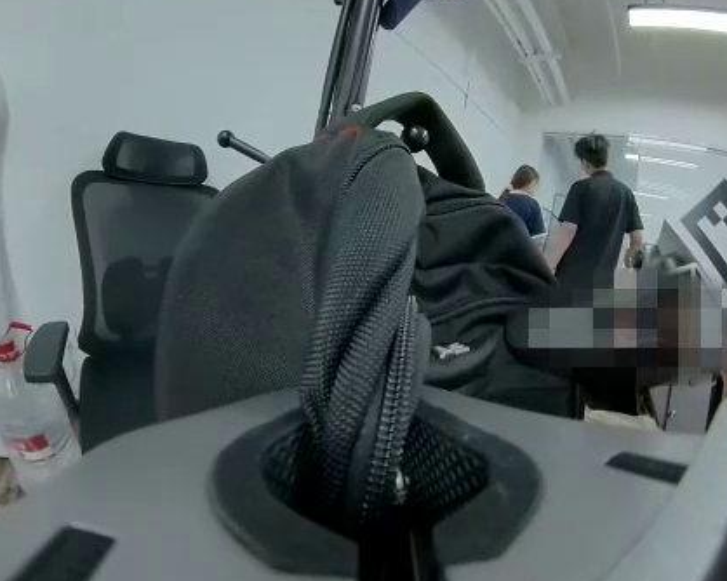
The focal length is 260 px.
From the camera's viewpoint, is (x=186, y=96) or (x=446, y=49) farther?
(x=446, y=49)

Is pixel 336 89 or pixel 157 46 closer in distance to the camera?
pixel 336 89

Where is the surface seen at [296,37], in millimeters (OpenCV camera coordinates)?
(-308, -1140, 849)

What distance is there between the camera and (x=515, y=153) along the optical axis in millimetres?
2515

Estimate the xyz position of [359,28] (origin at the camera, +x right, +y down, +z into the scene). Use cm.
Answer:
(-0.4, -30.2, 21.7)

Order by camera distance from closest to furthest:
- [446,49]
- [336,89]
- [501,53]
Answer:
[336,89]
[446,49]
[501,53]

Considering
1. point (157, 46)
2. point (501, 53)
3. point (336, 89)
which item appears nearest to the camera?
point (336, 89)

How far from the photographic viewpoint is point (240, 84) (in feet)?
2.66

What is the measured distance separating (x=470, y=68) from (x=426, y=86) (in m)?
0.69

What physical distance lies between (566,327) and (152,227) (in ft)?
3.36

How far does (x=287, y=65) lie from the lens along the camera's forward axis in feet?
2.91

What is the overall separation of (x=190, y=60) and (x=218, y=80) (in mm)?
139

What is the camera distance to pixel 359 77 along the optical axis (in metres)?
0.24

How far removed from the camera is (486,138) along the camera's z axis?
2.03 meters

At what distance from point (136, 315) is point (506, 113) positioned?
3.30m

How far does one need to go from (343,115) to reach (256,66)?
40.32 inches

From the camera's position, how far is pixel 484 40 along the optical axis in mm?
1657

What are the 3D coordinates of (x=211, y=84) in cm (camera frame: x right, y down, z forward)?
(-59.8, -78.2, 74.2)

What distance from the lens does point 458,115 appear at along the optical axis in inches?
67.12

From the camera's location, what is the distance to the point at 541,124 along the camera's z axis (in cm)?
230.8

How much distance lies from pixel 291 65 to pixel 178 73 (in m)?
0.49

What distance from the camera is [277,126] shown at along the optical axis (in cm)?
97.7

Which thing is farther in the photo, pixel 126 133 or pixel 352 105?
pixel 126 133
